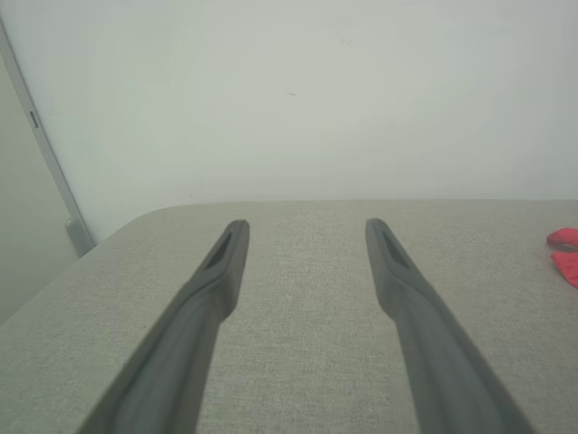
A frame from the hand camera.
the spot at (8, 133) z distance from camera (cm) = 65.6
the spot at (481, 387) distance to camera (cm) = 5.0
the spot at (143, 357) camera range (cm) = 6.3
